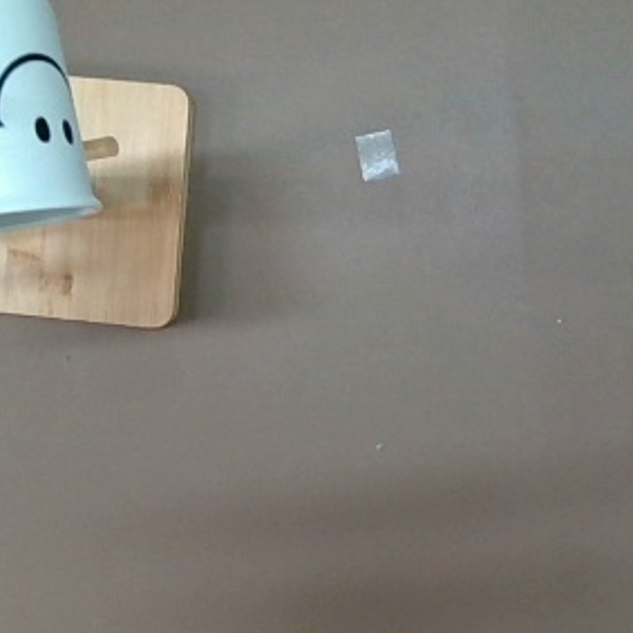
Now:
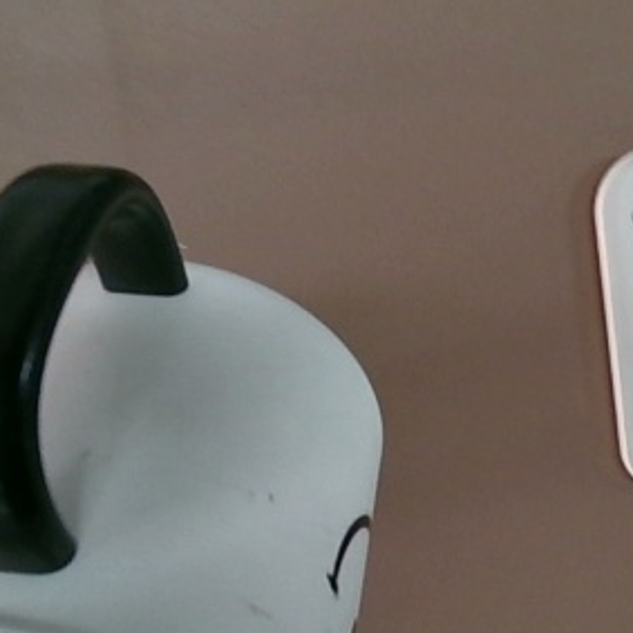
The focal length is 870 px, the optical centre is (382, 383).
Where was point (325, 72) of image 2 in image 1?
out of view
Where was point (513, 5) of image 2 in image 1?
out of view
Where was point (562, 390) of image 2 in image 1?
out of view
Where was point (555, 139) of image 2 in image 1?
out of view
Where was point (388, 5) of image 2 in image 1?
out of view
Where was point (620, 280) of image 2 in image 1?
out of view
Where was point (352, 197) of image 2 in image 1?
out of view
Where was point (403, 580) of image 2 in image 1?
out of view
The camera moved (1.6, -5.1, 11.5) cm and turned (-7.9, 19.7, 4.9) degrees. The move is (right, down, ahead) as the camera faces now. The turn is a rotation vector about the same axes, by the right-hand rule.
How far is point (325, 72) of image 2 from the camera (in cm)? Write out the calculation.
Match in image 1: out of view, so can't triangulate
Depth by eye ≈ 45.6 cm
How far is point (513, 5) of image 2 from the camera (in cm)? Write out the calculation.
Match in image 1: out of view, so can't triangulate
Depth by eye ≈ 47.8 cm
